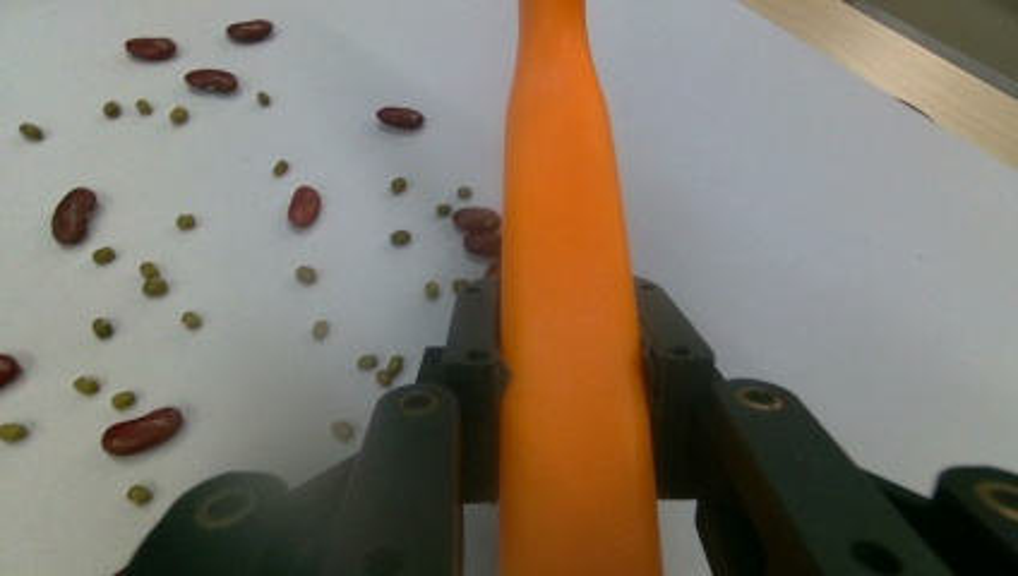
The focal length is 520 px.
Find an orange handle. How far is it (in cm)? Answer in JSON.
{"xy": [577, 498], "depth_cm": 7.0}
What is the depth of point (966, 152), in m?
0.229
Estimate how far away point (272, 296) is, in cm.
14.5
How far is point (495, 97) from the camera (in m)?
0.196
